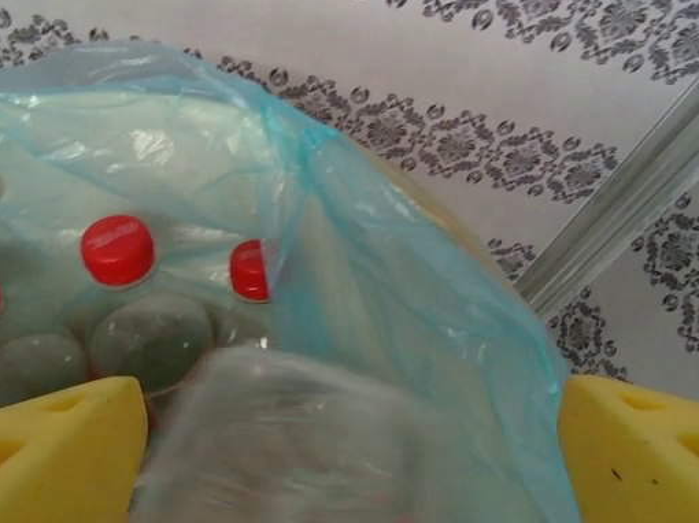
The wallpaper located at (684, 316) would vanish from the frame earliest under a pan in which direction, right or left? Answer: Left.
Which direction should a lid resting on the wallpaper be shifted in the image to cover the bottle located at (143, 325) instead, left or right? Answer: Left.
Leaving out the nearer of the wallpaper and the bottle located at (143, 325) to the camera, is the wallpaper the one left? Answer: Yes.
